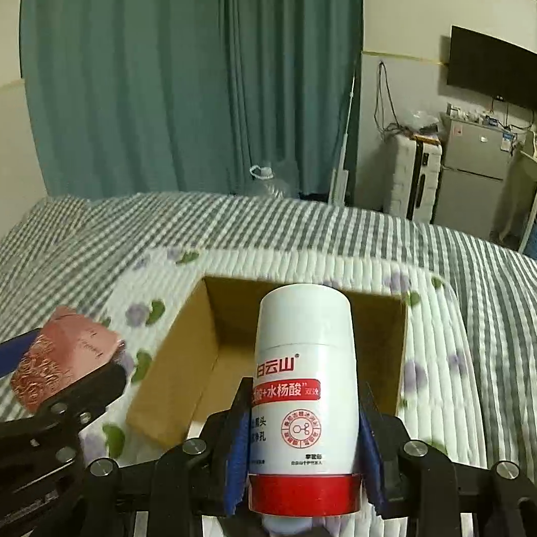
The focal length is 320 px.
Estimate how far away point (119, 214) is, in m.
0.63
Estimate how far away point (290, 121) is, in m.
1.98
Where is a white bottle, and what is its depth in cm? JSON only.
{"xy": [305, 402], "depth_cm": 8.8}
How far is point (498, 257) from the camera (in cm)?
52.9
